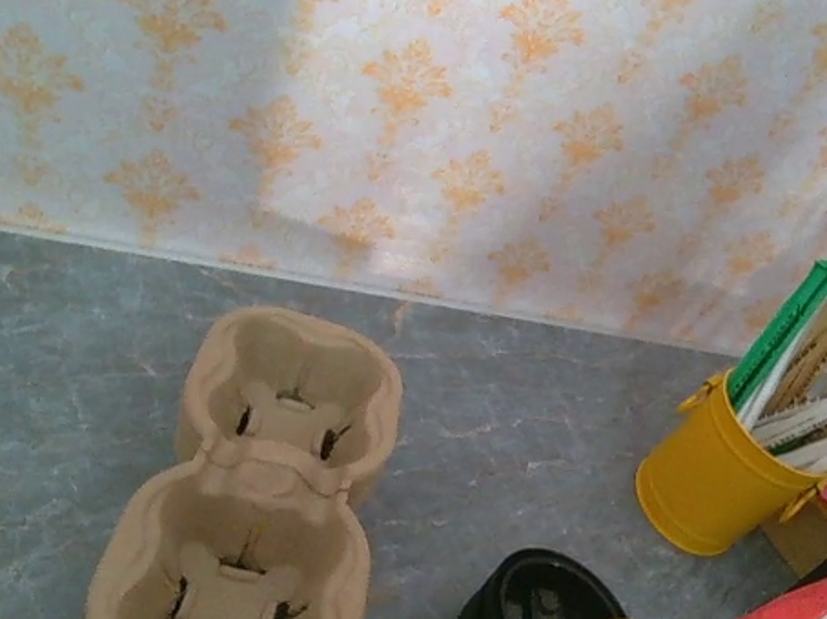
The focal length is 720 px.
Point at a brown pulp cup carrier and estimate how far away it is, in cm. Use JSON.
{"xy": [257, 503], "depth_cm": 32.7}
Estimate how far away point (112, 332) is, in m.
0.446
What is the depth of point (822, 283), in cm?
46.7
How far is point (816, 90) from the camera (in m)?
0.535
